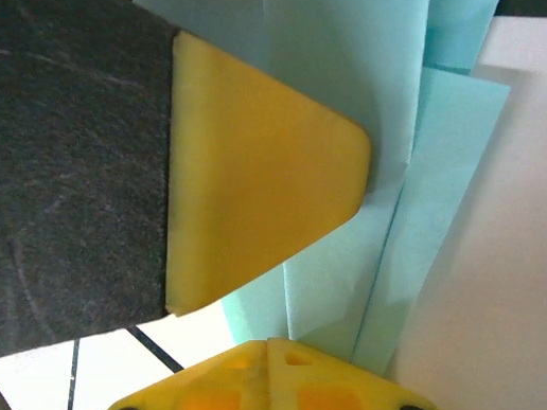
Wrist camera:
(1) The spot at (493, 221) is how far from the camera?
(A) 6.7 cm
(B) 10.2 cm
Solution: A
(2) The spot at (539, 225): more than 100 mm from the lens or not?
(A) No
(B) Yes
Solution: A
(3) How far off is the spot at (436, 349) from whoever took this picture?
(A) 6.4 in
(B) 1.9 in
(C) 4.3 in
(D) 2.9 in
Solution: D
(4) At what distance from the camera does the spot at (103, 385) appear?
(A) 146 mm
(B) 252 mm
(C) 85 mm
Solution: A
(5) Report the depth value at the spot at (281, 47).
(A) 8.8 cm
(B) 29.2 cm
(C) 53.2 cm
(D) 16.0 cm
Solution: A
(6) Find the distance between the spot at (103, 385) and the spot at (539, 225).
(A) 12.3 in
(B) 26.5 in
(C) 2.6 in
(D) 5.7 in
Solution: D
